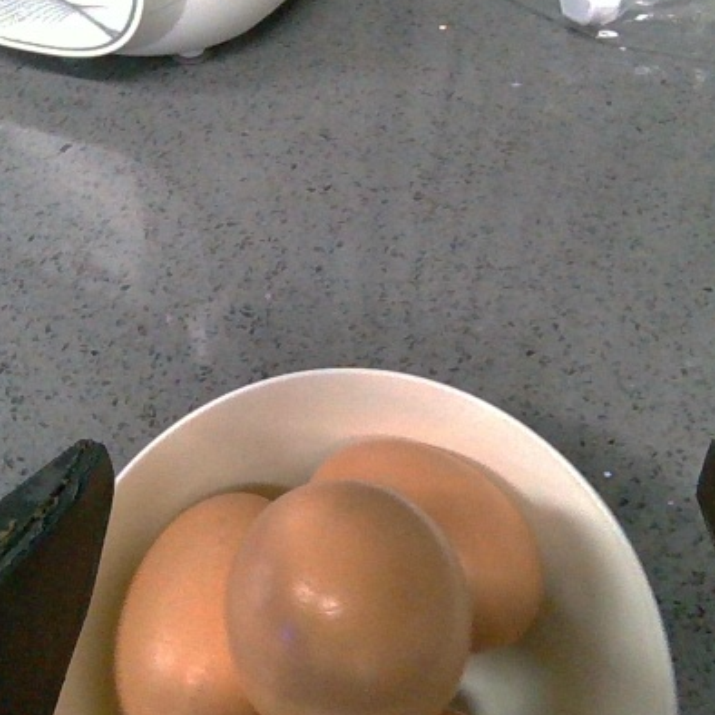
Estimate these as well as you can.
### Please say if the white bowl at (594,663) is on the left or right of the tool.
The white bowl at (594,663)? right.

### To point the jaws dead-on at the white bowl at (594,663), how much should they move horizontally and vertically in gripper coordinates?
The gripper should go 4.5 cm to the right and 6.7 cm down.

